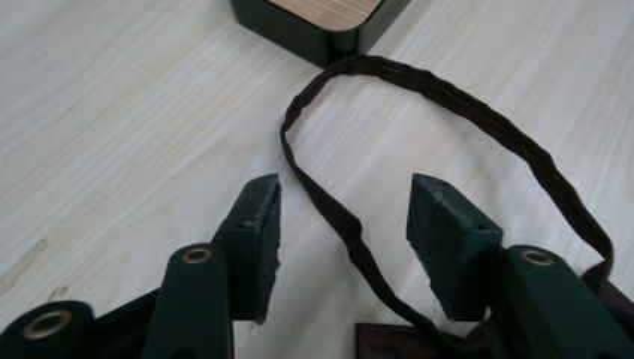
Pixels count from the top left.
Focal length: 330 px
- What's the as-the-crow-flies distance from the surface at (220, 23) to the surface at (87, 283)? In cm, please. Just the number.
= 16.8
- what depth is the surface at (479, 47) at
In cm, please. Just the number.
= 19.9
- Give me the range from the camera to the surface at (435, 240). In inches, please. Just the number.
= 3.3
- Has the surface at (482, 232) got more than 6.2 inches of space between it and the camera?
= No.
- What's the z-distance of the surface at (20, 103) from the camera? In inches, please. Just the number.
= 7.5
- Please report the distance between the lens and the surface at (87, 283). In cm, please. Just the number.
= 15.1
